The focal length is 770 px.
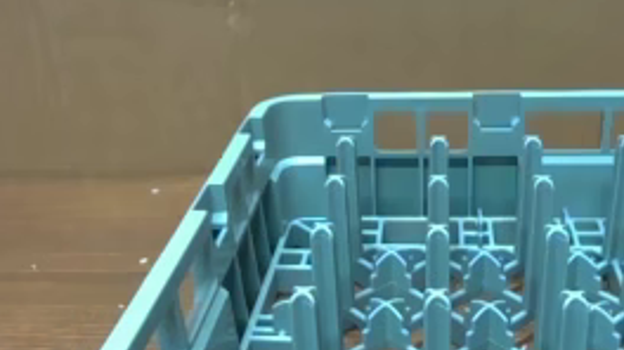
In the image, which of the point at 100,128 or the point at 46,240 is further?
the point at 100,128

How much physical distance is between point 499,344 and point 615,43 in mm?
299

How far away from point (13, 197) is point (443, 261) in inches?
16.06

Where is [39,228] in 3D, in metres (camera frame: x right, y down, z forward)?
(-0.202, 0.040, 0.586)

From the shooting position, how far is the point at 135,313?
0.929 feet

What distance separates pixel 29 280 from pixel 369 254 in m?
0.23

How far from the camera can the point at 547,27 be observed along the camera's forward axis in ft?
1.89

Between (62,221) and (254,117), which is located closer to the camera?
(254,117)

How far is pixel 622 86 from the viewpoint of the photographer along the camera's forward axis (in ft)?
1.92

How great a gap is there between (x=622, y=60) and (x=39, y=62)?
1.517 feet

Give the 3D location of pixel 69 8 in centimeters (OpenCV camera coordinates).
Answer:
(-18.7, -12.9, 61.5)

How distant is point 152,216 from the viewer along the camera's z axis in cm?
58.9

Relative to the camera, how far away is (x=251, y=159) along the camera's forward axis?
44.5 cm

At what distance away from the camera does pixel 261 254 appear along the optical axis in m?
0.45

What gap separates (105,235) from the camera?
0.57 meters

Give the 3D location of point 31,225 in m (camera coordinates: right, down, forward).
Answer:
(-0.209, 0.039, 0.592)

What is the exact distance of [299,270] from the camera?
0.46 m

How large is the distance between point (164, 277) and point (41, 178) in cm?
40.9

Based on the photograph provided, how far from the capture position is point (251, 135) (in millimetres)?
465

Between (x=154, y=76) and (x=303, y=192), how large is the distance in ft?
0.64

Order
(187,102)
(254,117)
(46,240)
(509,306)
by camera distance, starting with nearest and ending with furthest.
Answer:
(509,306)
(254,117)
(46,240)
(187,102)

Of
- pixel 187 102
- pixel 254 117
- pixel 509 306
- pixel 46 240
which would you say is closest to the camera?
pixel 509 306

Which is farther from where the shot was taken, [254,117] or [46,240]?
[46,240]
